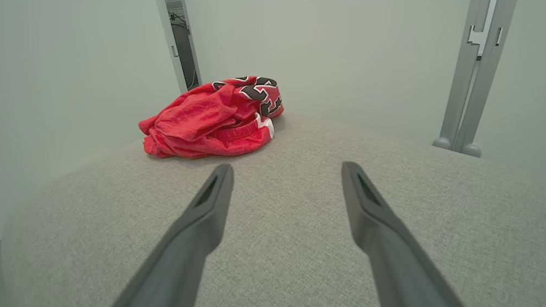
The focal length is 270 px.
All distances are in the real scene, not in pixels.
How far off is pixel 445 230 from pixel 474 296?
0.07 meters

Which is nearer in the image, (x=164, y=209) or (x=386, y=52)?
(x=164, y=209)

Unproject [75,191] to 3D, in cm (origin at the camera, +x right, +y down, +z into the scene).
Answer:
(-28.9, 5.5, 39.4)

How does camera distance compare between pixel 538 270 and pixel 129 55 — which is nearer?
pixel 538 270

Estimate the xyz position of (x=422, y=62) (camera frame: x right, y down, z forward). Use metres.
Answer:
(0.354, -0.215, 0.628)

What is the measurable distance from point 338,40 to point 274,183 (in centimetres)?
55.9

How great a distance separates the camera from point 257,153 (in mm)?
410

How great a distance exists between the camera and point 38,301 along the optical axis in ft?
0.84

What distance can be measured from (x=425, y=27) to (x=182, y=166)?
0.60m

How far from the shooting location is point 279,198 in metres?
0.31

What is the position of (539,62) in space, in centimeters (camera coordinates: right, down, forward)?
(51.4, -17.7, 49.2)

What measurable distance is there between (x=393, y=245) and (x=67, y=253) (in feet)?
1.17

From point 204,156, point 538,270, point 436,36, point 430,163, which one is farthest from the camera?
point 436,36

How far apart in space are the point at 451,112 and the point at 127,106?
3.039 feet

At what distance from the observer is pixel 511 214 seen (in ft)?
0.85

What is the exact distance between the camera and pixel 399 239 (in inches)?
2.84

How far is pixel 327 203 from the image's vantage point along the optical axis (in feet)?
0.97

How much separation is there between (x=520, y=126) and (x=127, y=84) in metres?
1.04

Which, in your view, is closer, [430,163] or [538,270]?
[538,270]

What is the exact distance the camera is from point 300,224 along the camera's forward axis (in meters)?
0.28

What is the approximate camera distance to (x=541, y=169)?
0.56m

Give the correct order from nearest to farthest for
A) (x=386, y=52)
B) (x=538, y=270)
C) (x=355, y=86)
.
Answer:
1. (x=538, y=270)
2. (x=386, y=52)
3. (x=355, y=86)

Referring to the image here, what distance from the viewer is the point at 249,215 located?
29.6cm
